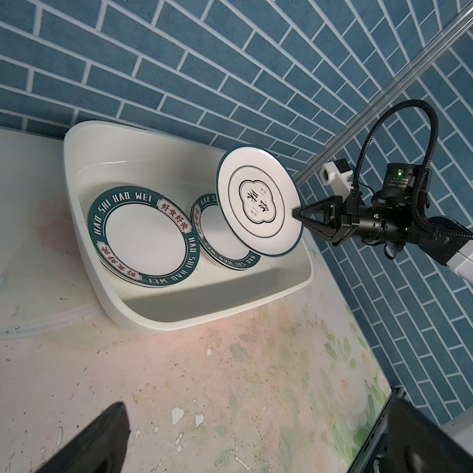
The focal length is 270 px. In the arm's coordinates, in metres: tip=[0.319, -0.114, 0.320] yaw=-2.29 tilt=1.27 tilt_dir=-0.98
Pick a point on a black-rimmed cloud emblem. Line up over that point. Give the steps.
Black-rimmed cloud emblem: at (259, 207)
Spot straight below the gripper: (73, 464)
Offset right in the picture ≈ 0.111 m
Offset up in the picture ≈ 0.304 m
Picture right, in the arm's axes = (cos(yaw), sin(yaw)) = (cos(-2.29), sin(-2.29)) = (-0.659, -0.752)
Picture up, in the arm's axes = (-sin(yaw), cos(yaw)) = (0.752, -0.659)
Move = offset right × picture right + offset up × picture up = 0.111 × (-0.659, -0.752) + 0.304 × (0.752, -0.659) = (0.155, -0.284) m
New position = tip + move = (0.319, -0.114) + (0.155, -0.284) = (0.474, -0.398) m
Distance to move = √(0.155² + (-0.284)²) = 0.324 m
Lined up to begin with (within 0.02 m)? 0.324 ≥ 0.02, so no
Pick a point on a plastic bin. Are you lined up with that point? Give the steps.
Plastic bin: at (216, 302)
Spot straight below the gripper: (73, 464)
Offset right in the picture ≈ 0.144 m
Offset up in the picture ≈ 0.231 m
Picture right, in the arm's axes = (cos(yaw), sin(yaw)) = (cos(-2.29), sin(-2.29)) = (-0.659, -0.752)
Picture up, in the arm's axes = (-sin(yaw), cos(yaw)) = (0.752, -0.659)
Move = offset right × picture right + offset up × picture up = 0.144 × (-0.659, -0.752) + 0.231 × (0.752, -0.659) = (0.079, -0.261) m
New position = tip + move = (0.319, -0.114) + (0.079, -0.261) = (0.398, -0.375) m
Distance to move = √(0.079² + (-0.261)²) = 0.273 m
Lined up (within 0.02 m)? 0.273 ≥ 0.02, so no
